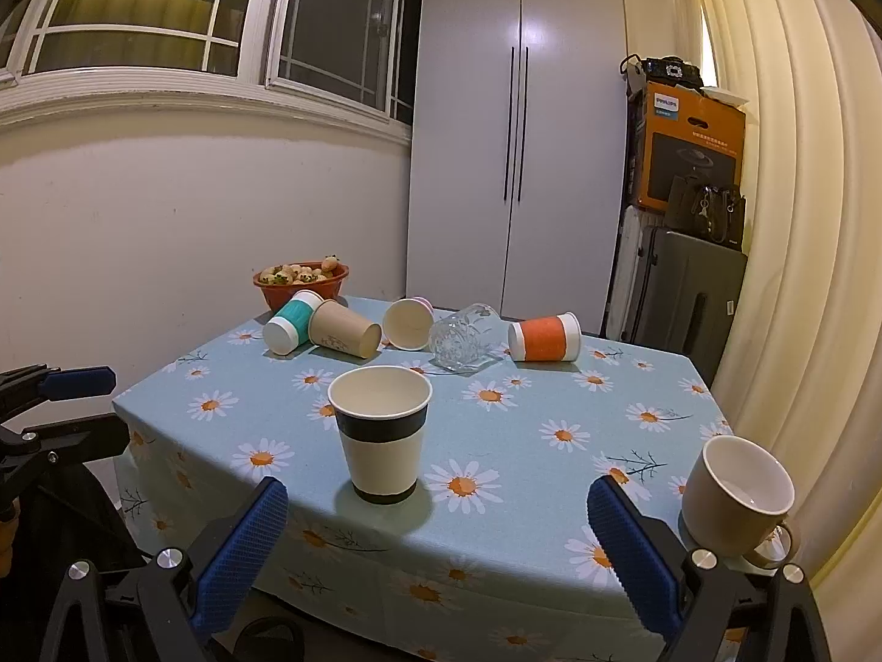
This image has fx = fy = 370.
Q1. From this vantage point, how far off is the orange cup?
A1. 49.2 centimeters.

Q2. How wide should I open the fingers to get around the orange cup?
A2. 6.4 centimeters.

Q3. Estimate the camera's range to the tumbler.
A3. 47.5 centimeters.

